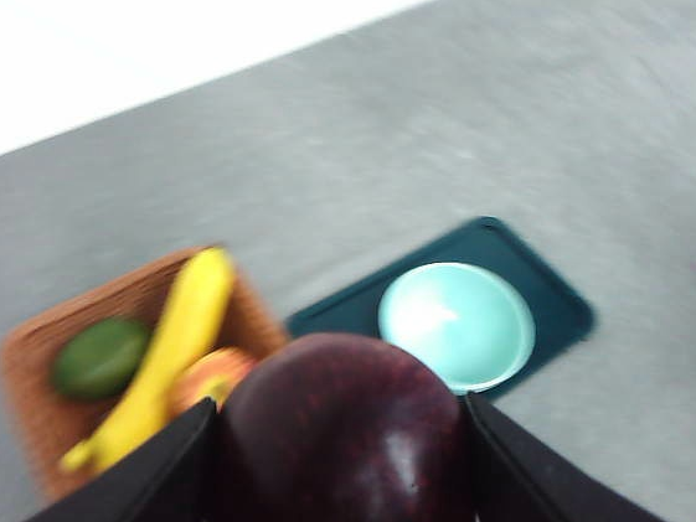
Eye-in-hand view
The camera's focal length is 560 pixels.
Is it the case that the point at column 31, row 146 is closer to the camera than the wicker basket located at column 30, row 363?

no

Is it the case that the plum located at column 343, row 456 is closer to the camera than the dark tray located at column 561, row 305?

yes

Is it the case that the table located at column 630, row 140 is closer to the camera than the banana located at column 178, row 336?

no

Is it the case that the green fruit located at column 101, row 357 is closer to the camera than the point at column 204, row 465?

no

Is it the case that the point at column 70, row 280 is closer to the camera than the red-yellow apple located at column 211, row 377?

no

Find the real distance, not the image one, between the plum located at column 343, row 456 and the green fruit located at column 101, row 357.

~15.5 inches

